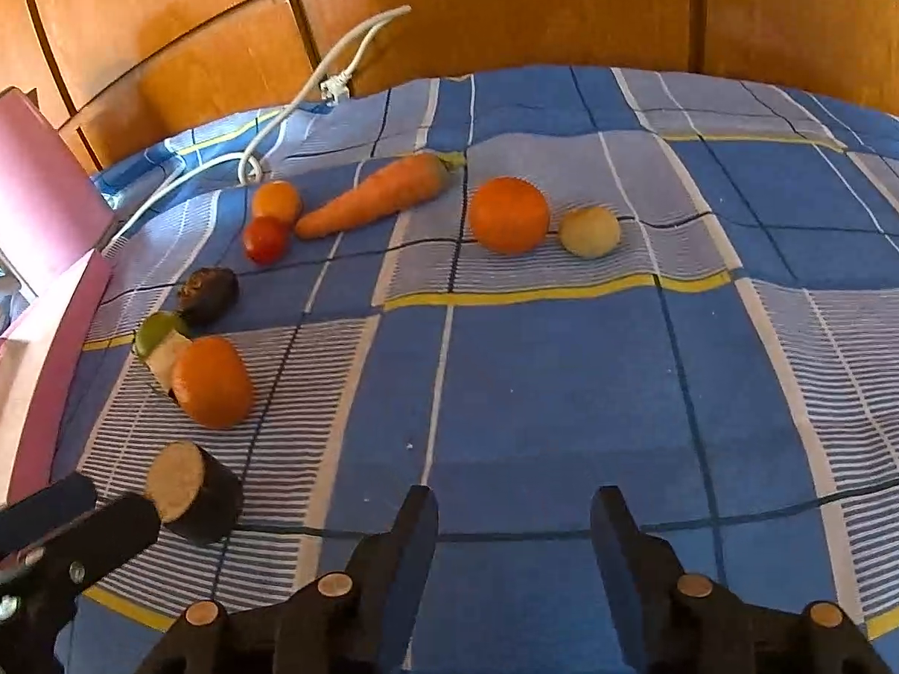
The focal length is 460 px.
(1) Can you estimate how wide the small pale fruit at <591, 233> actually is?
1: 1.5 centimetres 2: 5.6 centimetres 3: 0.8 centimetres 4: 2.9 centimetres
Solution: 4: 2.9 centimetres
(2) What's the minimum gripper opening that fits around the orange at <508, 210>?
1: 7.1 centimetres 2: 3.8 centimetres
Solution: 2: 3.8 centimetres
